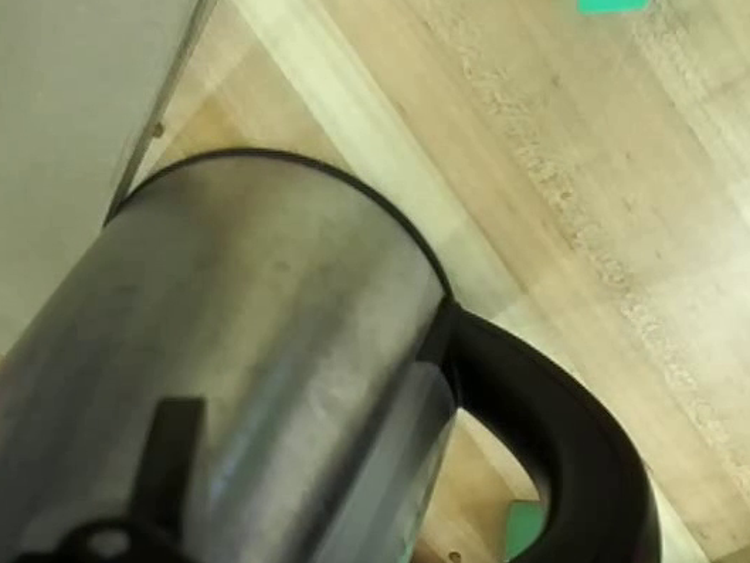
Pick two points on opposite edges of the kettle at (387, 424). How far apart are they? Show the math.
Real size ≈ 18.6 cm
Endpoints: (23, 335), (650, 489)
Size in the image = √((650 − 23)² + (489 − 335)²) = 646 px
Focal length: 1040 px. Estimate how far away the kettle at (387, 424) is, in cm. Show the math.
Distance = focal length × real size / size in the image = 1040 × 18.6 / 646 = 29.9 cm
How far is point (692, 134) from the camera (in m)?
0.342
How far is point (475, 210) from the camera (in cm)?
37.5
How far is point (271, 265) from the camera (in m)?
0.331
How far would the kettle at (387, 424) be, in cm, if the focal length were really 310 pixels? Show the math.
Distance = focal length × real size / size in the image = 310 × 18.6 / 646 = 8.9 cm
